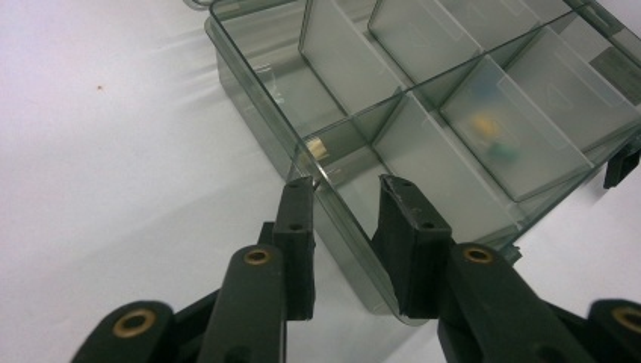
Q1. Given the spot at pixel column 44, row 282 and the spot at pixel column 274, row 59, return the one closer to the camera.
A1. That's the spot at pixel column 44, row 282.

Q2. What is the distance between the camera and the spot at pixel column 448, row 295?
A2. It's roughly 69 millimeters from the lens.

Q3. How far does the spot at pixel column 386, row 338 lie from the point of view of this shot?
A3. Estimated at 128 millimeters.

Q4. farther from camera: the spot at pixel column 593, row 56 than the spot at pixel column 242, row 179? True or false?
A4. true

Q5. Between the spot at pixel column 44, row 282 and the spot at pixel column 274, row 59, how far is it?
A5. I'd say 133 millimeters.

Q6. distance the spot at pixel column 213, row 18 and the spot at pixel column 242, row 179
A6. 63 millimeters

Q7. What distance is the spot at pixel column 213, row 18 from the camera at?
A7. About 116 millimeters from the camera.

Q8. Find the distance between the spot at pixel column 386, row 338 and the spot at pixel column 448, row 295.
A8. 70 millimeters or so.

